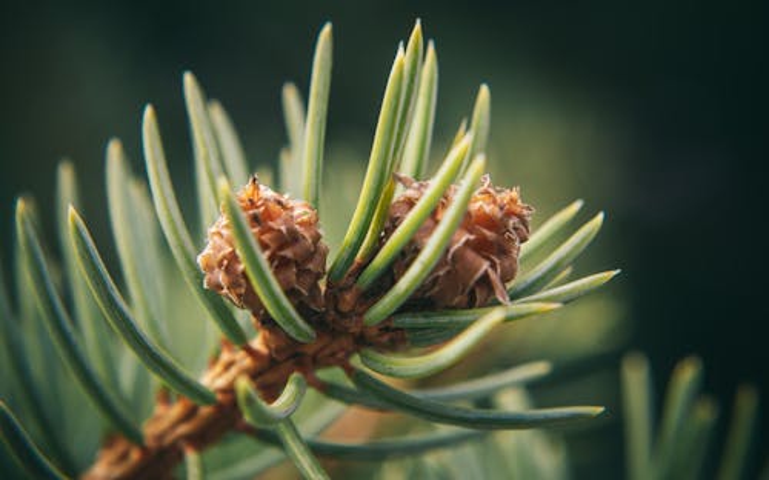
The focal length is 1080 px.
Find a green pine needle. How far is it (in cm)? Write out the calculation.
Position in the image: (472, 413)
Edge pixels: (352, 379), (595, 416)
Size in pixels = √((595 - 352)² + (416 - 379)²) = 246 px
Physical size ≈ 1.8 cm
Distance from the camera = focal length × physical size / size in pixels = 1080 × 1.8 / 246 = 7.9 cm
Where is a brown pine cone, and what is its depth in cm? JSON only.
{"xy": [466, 246], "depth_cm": 7.9}
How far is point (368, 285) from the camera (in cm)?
8.2
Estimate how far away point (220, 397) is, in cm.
9.0
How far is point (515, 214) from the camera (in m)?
0.082
